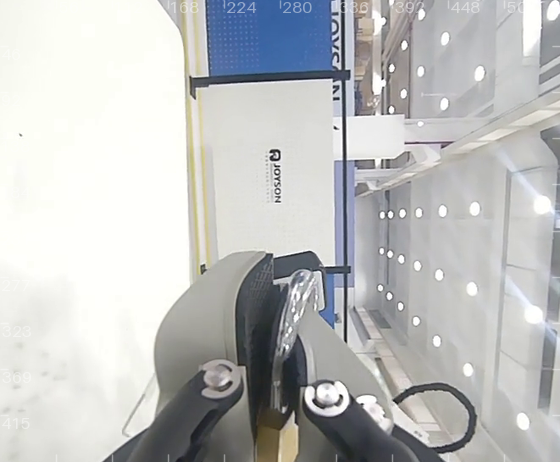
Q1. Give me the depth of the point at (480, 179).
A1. around 5.60 meters

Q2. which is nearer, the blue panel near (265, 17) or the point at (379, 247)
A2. the blue panel near (265, 17)

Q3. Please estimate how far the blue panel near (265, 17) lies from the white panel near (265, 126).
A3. around 0.67 meters

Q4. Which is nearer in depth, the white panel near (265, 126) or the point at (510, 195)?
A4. the white panel near (265, 126)

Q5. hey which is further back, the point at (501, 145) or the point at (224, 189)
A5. the point at (501, 145)

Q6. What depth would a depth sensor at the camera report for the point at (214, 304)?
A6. around 0.10 meters

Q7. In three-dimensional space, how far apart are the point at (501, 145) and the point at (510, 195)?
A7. around 0.66 meters

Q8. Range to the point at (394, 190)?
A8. around 7.53 meters

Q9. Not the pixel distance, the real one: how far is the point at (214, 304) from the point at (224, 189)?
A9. around 2.88 meters

